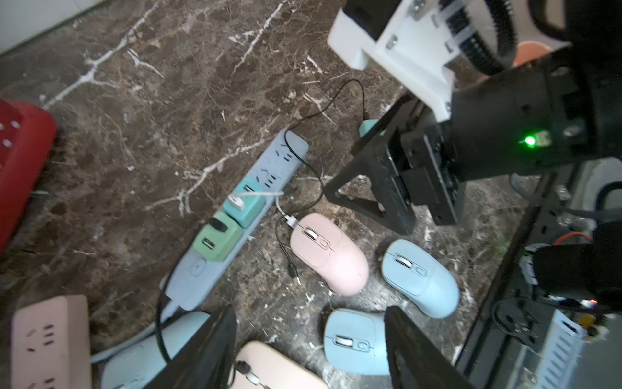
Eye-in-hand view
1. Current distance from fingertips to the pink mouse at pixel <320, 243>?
around 6.4 in
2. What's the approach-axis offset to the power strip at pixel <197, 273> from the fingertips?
around 4.4 in
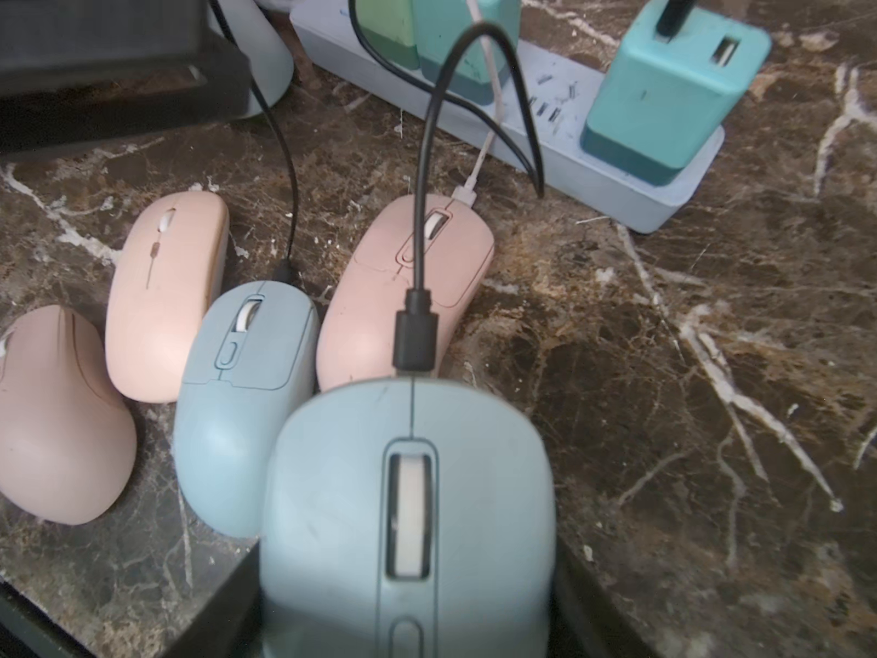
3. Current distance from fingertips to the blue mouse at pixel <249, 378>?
around 3.7 in
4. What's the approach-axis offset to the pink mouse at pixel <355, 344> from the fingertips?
around 2.8 in
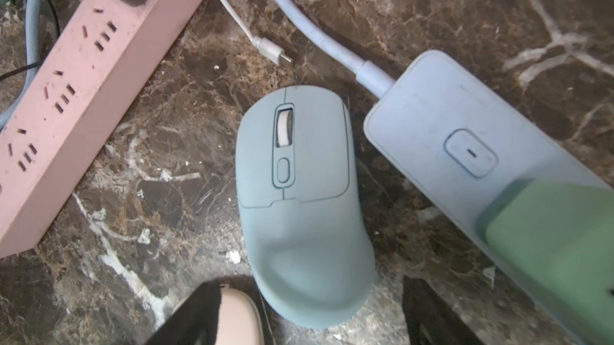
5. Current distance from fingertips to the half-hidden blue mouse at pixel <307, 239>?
around 0.7 in
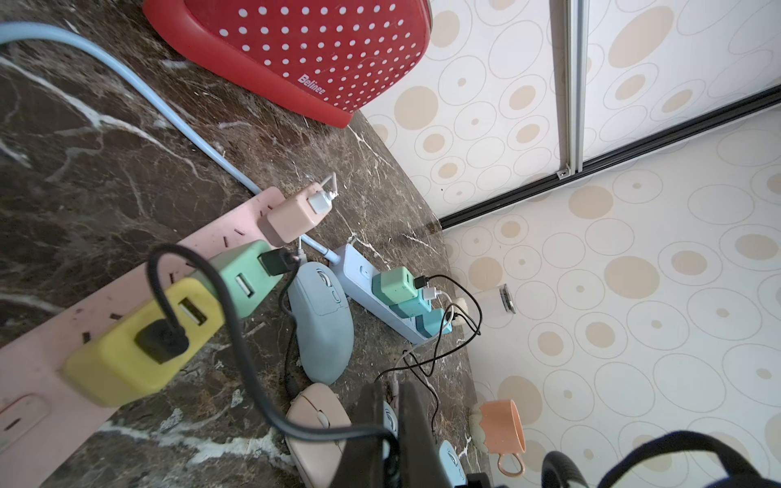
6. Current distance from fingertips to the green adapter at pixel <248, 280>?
around 3.6 in
